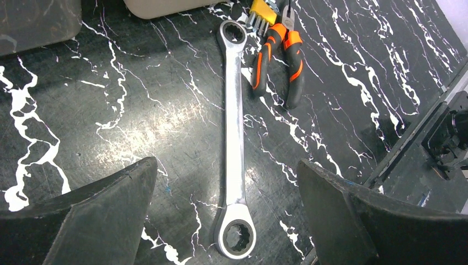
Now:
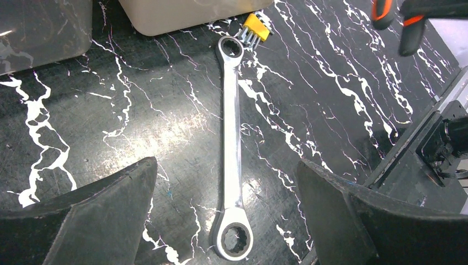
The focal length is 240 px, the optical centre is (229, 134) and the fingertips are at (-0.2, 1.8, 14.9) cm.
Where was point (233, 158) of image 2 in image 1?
[235, 152]
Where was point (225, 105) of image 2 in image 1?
[227, 94]
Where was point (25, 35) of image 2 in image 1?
[6, 16]
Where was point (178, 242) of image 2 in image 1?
[178, 240]
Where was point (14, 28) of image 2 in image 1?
out of view
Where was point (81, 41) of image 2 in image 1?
[70, 23]
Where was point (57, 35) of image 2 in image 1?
[43, 16]
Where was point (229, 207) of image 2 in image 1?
[231, 204]
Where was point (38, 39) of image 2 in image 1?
[22, 20]
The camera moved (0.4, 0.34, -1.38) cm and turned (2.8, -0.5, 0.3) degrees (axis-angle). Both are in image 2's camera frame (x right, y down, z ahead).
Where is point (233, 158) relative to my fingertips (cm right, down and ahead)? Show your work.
Match in image 1: (235, 152)
Lens distortion: small
Corrected for the turn = (235, 152) rotated by (-2.8, 0.5, -0.3) degrees = (237, 164)
Parallax in y = 164 - 158 = 6 px, too small to triangulate
Depth ≈ 23.8 cm
Right of the camera = (x - centre x) * depth / focal length = (233 - 229) * 23.8 / 240 = 0.4 cm
Down from the camera = (y - centre y) * depth / focal length = (158 - 134) * 23.8 / 240 = 2.4 cm
From the fingertips = (right, down, depth) - fingertips = (0.4, 2.4, 23.8) - (-0.2, 1.8, 14.9) = (0.6, 0.6, 8.9) cm
Is that point where the fingertips would close? no
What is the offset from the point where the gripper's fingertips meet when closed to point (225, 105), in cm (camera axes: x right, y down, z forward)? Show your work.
Match in image 1: (227, 94)
Lens distortion: small
Corrected for the turn = (227, 94) rotated by (-2.8, 0.5, -0.3) degrees = (229, 106)
Parallax in x = 229 - 225 = 4 px, too small to triangulate
Depth ≈ 25.1 cm
Right of the camera = (x - centre x) * depth / focal length = (225 - 229) * 25.1 / 240 = -0.4 cm
Down from the camera = (y - centre y) * depth / focal length = (105 - 134) * 25.1 / 240 = -3.0 cm
From the fingertips = (right, down, depth) - fingertips = (-0.4, -3.0, 25.1) - (-0.2, 1.8, 14.9) = (-0.2, -4.8, 10.2) cm
Is that point where the fingertips would close? no
